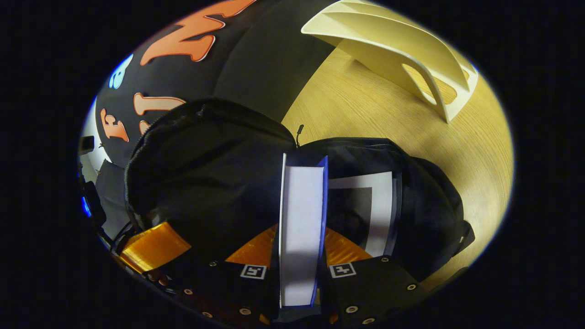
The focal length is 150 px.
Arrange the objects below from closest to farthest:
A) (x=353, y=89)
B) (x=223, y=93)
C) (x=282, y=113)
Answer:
(x=353, y=89)
(x=223, y=93)
(x=282, y=113)

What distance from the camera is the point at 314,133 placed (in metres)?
0.395

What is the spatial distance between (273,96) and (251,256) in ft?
1.854

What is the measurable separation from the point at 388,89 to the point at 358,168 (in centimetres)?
18.6

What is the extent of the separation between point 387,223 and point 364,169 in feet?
0.314

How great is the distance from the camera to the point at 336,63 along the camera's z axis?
0.327 metres

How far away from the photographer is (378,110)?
217 millimetres

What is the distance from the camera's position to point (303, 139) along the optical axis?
1.449 ft

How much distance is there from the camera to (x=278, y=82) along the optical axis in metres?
0.442

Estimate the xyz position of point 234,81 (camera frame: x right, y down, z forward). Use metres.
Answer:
(-0.202, -0.337, 0.382)

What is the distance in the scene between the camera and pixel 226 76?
35.2 cm

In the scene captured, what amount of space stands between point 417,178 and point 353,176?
92 mm

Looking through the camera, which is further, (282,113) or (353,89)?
(282,113)

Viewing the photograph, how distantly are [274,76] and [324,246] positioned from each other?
543 mm

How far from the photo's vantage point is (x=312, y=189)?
4.41 inches

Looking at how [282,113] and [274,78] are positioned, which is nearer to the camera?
[274,78]

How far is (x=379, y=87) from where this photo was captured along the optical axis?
0.210 metres

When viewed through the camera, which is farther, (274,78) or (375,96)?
(274,78)

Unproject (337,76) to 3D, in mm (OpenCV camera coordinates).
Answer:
(125, -298, 323)

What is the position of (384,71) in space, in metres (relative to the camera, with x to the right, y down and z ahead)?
(0.169, -0.206, 0.174)

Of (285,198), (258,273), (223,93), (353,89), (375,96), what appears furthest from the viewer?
(223,93)

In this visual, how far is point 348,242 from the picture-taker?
10.1 centimetres

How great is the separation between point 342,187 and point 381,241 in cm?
10.8
